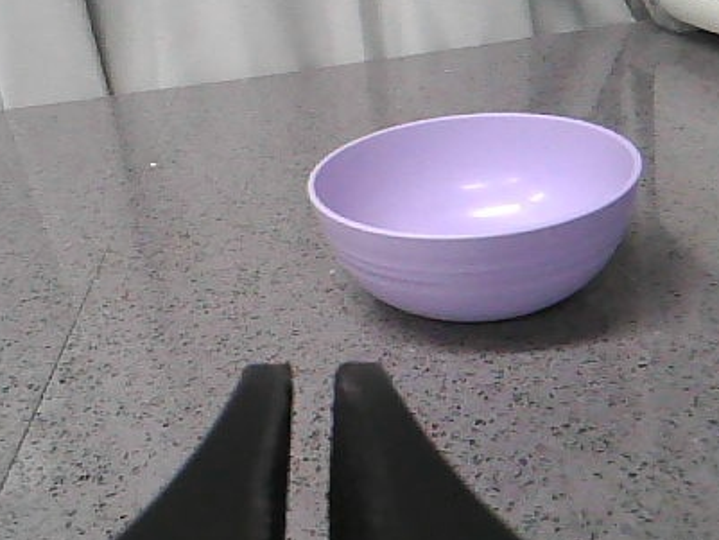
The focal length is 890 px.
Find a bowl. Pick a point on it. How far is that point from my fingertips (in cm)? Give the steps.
Where the fingertips would meet: at (313, 428), depth ≈ 12.0 cm
Bowl: at (465, 217), depth ≈ 41.3 cm
Forward = object depth - fingertip depth = 41.3 - 12.0 = 29.3 cm
Right of the fingertips ≈ 7.1 cm
Down from the fingertips ≈ -2.5 cm
Distance = √(forward² + right² + down²) = √(29.3² + 7.1² + (-2.5)²) = 30.3 cm
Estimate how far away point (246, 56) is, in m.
0.793
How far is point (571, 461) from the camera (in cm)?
28.2
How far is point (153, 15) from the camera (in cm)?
78.4
